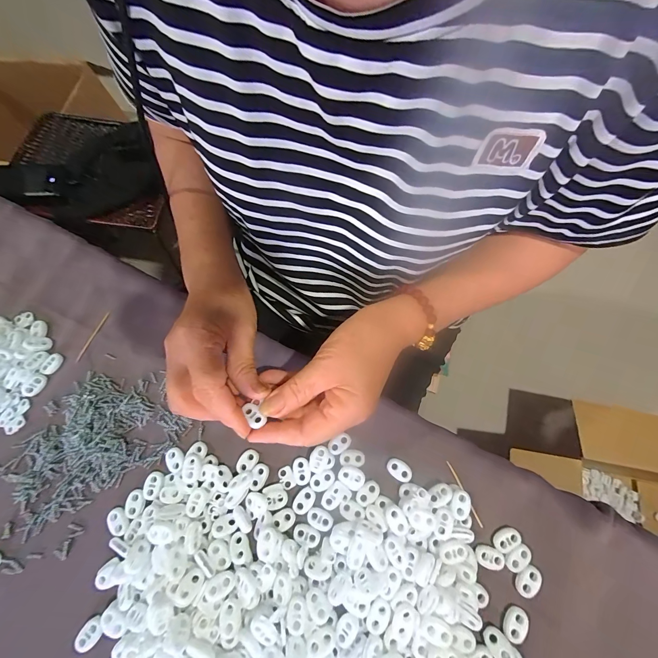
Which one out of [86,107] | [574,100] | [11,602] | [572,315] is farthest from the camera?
[572,315]

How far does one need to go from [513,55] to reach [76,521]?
1.440ft

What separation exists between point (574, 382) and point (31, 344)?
1454 millimetres

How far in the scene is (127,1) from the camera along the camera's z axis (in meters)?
0.186

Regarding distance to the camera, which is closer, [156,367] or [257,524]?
[257,524]

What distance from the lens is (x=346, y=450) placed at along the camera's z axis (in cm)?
28.4

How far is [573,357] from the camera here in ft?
3.861

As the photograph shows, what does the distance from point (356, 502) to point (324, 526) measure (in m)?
0.032

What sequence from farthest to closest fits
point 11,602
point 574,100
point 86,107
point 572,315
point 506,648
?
point 572,315 → point 86,107 → point 11,602 → point 506,648 → point 574,100

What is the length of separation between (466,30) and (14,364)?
443 mm

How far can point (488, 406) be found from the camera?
1.326m

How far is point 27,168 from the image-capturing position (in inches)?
23.87

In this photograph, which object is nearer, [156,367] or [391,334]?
[391,334]

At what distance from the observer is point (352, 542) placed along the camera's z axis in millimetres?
249

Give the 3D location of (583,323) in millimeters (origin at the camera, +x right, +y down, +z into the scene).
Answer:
(965, -22, 1196)

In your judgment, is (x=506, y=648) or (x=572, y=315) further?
(x=572, y=315)

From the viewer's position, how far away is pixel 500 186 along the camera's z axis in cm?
20.5

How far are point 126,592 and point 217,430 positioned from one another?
5.13 inches

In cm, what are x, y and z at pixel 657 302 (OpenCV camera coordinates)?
(111.2, -8.9, 106.9)

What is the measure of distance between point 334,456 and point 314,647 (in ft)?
0.424

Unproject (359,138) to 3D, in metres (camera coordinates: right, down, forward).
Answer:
(0.019, -0.120, 0.199)

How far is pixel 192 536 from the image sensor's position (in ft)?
0.826

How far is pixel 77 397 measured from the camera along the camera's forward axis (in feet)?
0.987
